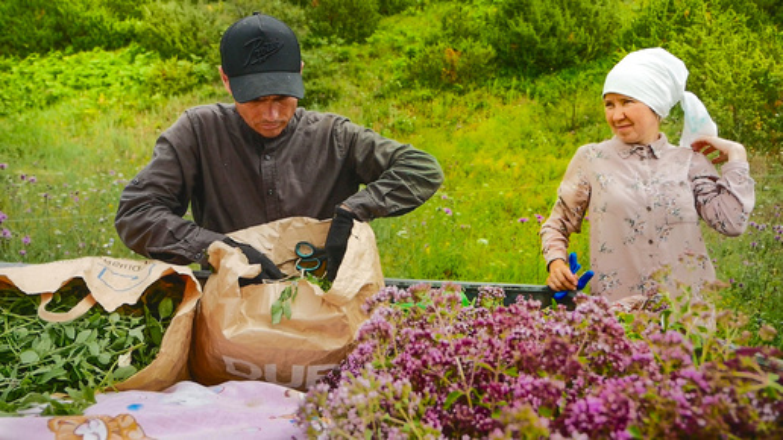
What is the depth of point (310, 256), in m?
1.721
